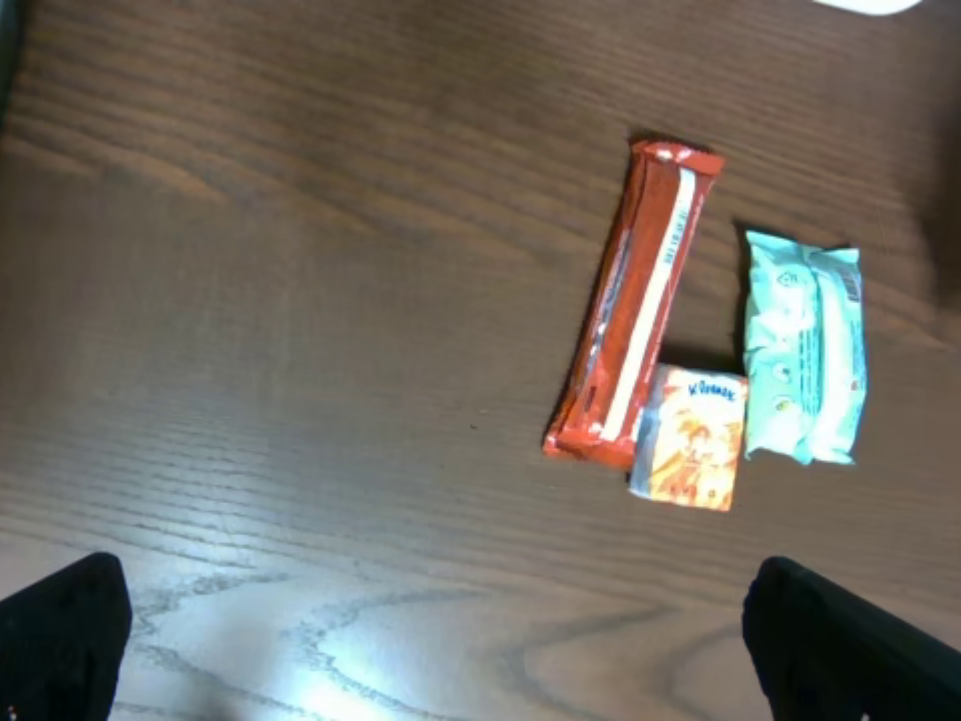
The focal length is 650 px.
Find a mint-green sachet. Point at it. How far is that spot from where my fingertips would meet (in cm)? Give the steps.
Where the fingertips would meet: pixel (426, 592), depth ≈ 9.5 cm
Mint-green sachet: pixel (803, 319), depth ≈ 34.2 cm
Forward = object depth - fingertip depth = 34.2 - 9.5 = 24.7 cm
Right of the fingertips ≈ 19.7 cm
Down from the fingertips ≈ -5.7 cm
Straight-line distance = sqrt(forward^2 + right^2 + down^2) = sqrt(24.7^2 + 19.7^2 + (-5.7)^2) = 32.1 cm
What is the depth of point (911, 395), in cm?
40.5
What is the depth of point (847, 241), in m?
0.39
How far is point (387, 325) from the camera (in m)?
0.34
